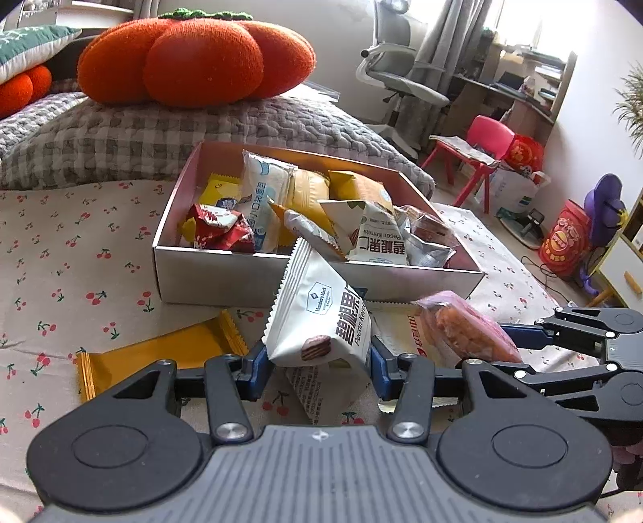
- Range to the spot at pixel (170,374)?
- It's 0.082 m away.
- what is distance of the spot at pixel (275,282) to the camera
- That's 0.187 m.
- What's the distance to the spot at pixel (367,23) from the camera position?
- Approximately 1.589 m.
